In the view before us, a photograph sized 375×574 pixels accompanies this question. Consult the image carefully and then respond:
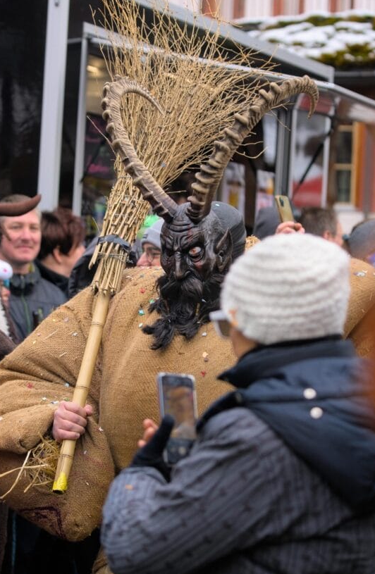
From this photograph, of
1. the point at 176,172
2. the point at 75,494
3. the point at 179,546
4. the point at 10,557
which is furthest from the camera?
the point at 10,557

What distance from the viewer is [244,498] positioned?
181 centimetres

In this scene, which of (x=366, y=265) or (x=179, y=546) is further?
(x=366, y=265)

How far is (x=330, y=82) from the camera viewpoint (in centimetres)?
899

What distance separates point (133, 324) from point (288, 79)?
2.84 feet

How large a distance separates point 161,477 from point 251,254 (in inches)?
18.2

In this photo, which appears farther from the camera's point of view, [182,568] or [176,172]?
[176,172]

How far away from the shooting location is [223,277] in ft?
9.58

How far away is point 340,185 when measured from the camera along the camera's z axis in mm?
22525

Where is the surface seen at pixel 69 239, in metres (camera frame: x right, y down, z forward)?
(-0.68, -0.27, 5.94)

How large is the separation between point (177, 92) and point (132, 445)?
1.26 m

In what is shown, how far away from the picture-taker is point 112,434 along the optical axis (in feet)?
9.70

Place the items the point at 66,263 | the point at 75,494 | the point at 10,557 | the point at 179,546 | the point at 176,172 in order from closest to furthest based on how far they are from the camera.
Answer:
the point at 179,546 → the point at 75,494 → the point at 176,172 → the point at 10,557 → the point at 66,263

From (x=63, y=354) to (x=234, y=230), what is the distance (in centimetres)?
64

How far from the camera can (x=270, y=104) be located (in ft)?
9.67

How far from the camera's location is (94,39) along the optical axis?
5797 millimetres

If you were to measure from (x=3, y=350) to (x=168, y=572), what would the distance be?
197 centimetres

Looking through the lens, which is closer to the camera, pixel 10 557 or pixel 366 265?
pixel 366 265

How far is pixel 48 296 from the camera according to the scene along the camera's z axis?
5425 mm

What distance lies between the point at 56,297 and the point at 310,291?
369 cm

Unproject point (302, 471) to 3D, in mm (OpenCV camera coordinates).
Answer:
(203, 326, 1819)

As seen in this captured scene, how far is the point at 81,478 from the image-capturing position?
2.90 metres

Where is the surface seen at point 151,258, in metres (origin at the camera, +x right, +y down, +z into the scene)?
(-0.16, -0.13, 4.60)
